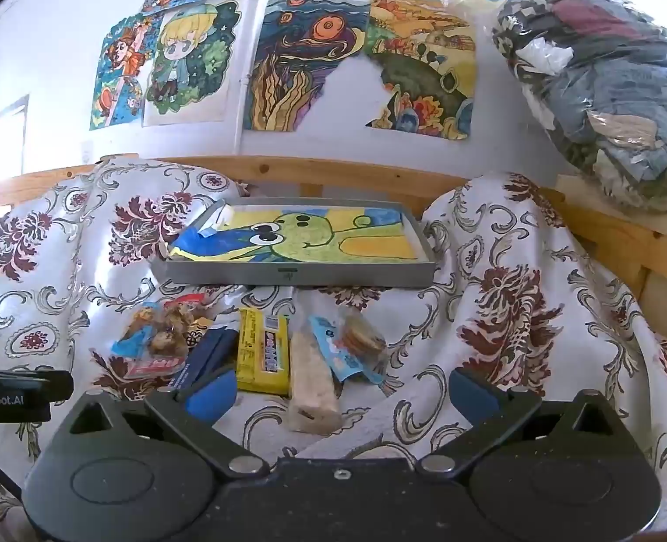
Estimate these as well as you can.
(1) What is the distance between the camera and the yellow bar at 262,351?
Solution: roughly 30 cm
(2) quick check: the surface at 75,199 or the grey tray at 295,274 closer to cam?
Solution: the grey tray at 295,274
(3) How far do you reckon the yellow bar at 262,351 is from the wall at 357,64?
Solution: roughly 65 cm
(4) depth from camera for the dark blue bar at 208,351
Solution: roughly 29 cm
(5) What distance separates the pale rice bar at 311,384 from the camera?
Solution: roughly 25 cm
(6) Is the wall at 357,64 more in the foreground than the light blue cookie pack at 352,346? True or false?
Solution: false
